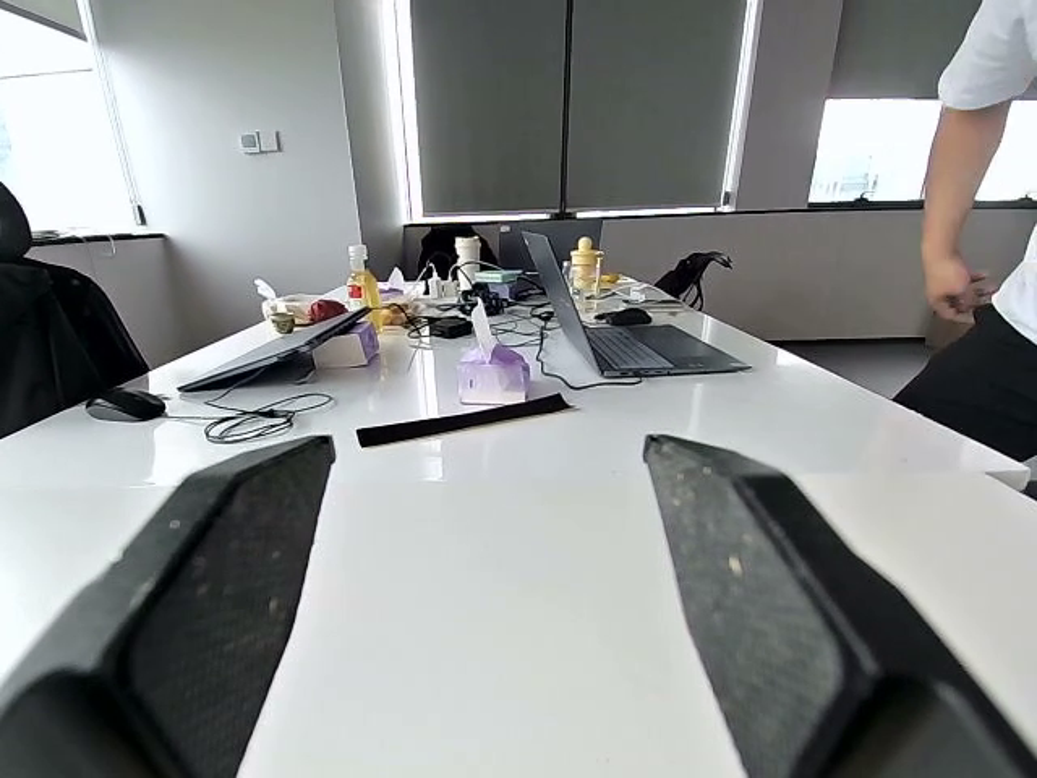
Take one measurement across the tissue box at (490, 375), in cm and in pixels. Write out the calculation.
Physical size ≈ 9.9 cm
Edges: (459, 375), (530, 375)
Apparent size = 530 − 459 = 71 px
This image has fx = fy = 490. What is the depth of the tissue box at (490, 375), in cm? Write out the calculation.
Depth = focal length × physical size / apparent size = 490 × 9.9 / 71 = 68.3 cm
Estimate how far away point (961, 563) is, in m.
0.359
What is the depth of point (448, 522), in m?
0.424
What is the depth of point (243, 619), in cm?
7.0
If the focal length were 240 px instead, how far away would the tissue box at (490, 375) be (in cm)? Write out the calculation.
Depth = focal length × physical size / apparent size = 240 × 9.9 / 71 = 33.5 cm
